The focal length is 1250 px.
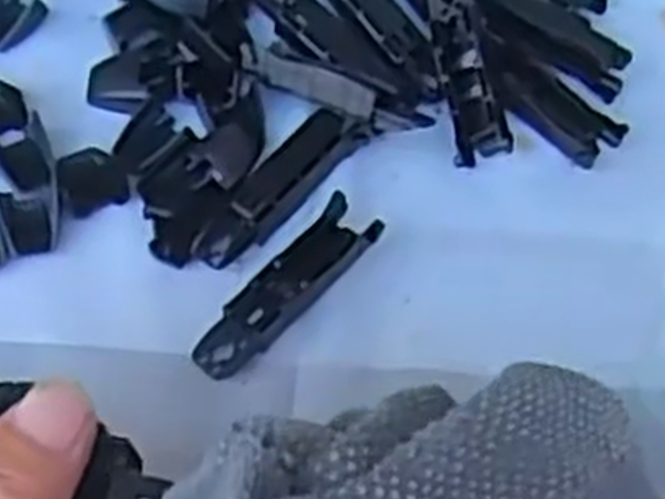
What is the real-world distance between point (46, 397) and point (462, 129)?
185 millimetres

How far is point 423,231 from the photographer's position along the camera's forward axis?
14.94 inches

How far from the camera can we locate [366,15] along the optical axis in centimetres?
41.0

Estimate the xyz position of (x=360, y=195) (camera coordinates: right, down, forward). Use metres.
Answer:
(0.009, -0.016, 0.385)

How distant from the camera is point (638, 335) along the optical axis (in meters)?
0.359

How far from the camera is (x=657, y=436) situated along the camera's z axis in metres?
0.346

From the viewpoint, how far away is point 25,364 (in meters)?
0.348

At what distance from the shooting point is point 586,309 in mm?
364

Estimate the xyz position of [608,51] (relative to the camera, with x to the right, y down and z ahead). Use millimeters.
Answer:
(88, -62, 401)

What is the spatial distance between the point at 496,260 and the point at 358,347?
0.052 meters

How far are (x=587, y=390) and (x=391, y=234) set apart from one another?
0.391 ft

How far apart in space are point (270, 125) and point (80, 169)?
2.34 inches

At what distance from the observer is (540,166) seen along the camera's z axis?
0.393m

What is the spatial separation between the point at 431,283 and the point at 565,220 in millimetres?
47

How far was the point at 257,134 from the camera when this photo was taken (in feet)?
1.266

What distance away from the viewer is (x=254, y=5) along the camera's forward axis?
0.414m

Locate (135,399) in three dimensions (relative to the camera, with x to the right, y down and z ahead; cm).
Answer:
(-5.5, 4.2, 34.6)
